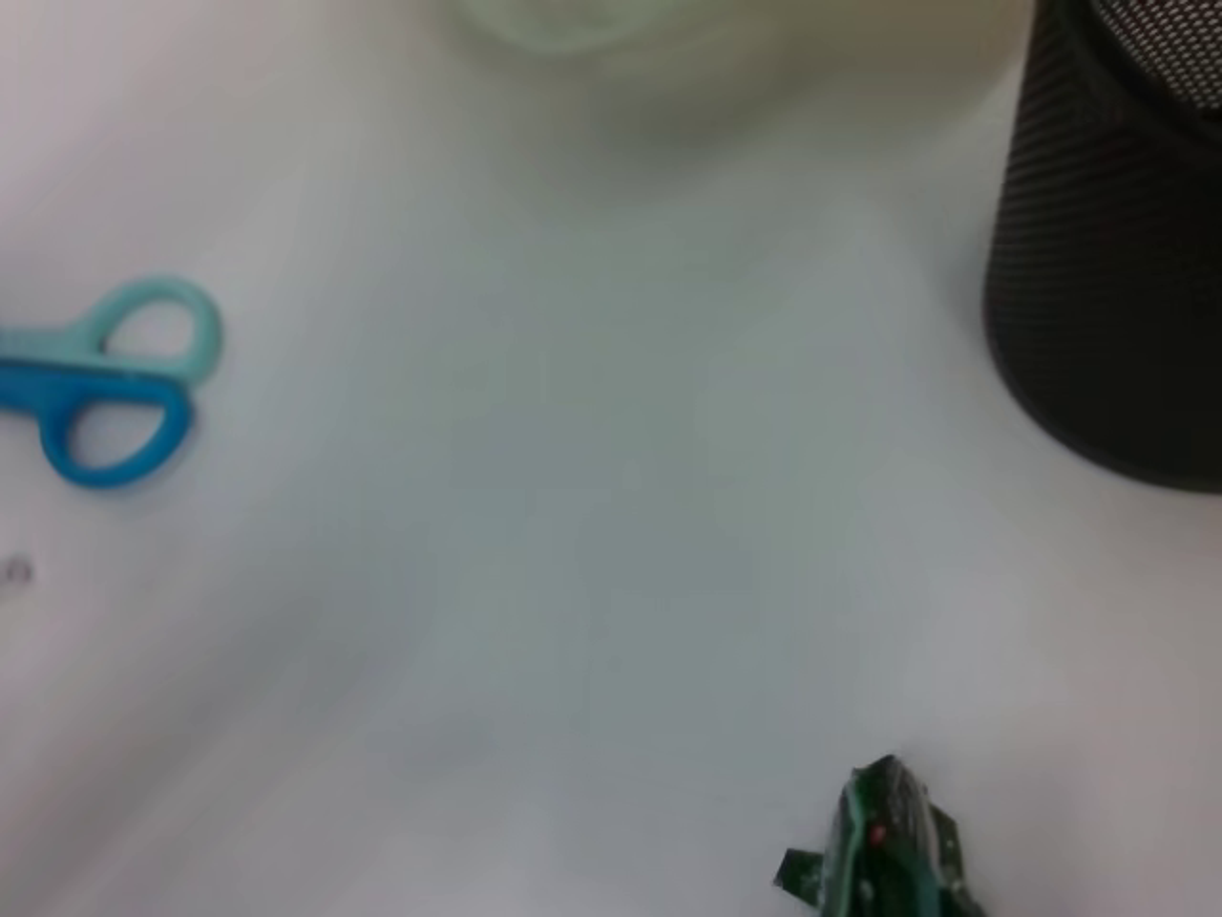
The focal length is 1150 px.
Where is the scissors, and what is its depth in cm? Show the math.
Position in the image: (58, 371)
Endpoints: (34, 417), (218, 351)
Size in the image = √((218 - 34)² + (417 - 351)²) = 195 px
Actual size ≈ 4.4 cm
Depth = focal length · actual size / size in the image = 1150 · 4.4 / 195 = 25.9 cm
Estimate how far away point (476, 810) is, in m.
0.223
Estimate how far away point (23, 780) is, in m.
0.243
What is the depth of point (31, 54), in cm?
31.8
